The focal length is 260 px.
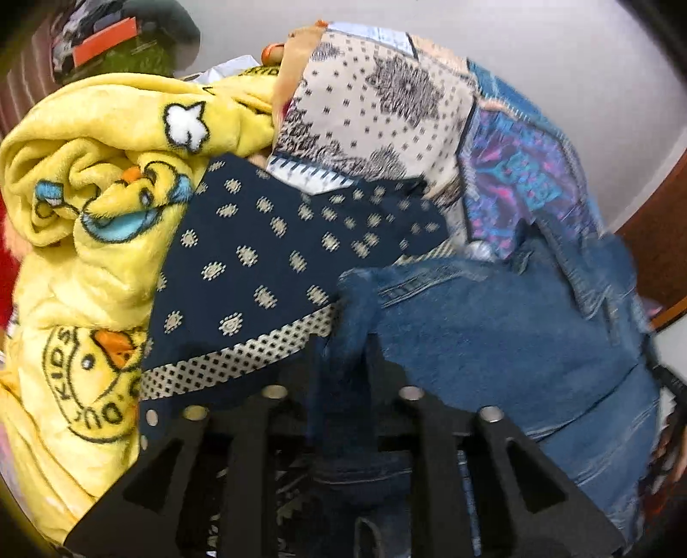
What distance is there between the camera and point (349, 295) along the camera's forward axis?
13.1cm

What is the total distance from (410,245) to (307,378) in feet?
0.466

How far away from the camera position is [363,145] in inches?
9.62

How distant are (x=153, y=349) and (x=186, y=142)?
0.128 m

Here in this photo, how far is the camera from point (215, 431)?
0.061 m

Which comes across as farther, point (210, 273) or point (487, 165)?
point (487, 165)

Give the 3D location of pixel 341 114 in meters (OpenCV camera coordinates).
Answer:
(-0.002, -0.162, 0.228)

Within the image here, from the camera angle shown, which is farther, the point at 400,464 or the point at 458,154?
the point at 458,154

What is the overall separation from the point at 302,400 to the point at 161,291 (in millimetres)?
96

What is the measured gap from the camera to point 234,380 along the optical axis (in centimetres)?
10.6

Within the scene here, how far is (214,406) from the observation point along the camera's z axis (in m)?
0.097

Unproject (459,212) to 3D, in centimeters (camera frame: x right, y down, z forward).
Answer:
(11.8, -6.6, 24.4)

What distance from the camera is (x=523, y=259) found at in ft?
0.622

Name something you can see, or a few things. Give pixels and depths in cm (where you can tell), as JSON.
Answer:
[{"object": "yellow duck blanket", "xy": [95, 193]}, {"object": "navy patterned cloth", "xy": [266, 258], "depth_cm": 13.8}]

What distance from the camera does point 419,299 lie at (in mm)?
151

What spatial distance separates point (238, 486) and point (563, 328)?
0.208 m

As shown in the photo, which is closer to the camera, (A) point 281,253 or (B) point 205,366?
(B) point 205,366

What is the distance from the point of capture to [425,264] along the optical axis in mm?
170
